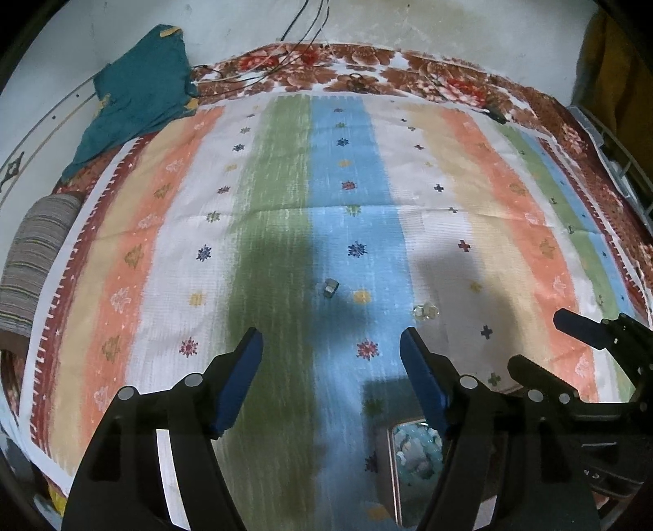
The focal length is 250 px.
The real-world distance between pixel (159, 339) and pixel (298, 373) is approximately 16 cm.
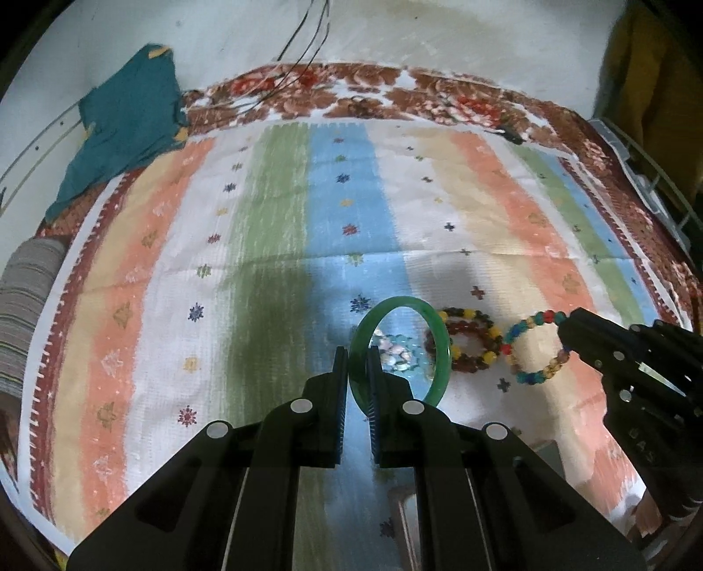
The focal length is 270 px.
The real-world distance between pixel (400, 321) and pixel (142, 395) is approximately 30 cm.
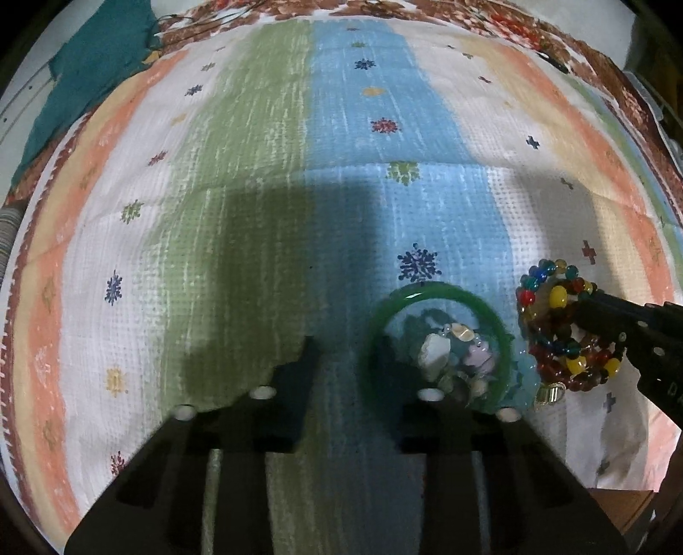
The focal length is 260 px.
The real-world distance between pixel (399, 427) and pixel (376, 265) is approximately 8 cm.
